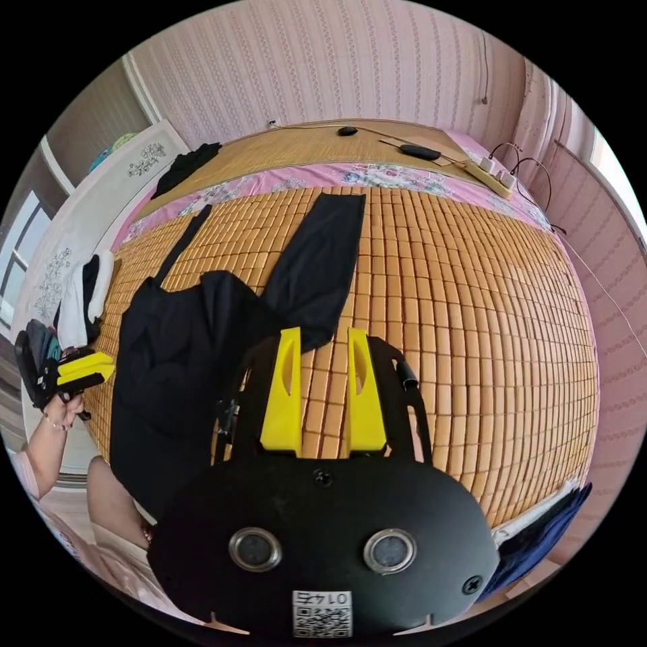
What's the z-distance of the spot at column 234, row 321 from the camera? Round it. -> Around 0.30 m.
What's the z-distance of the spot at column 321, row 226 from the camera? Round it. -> Around 0.35 m.
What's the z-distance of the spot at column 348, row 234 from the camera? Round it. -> Around 0.34 m.
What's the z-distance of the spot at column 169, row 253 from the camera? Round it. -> Around 0.43 m.
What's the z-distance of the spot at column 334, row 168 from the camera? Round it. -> Around 0.46 m.
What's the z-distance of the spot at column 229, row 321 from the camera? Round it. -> Around 0.30 m.
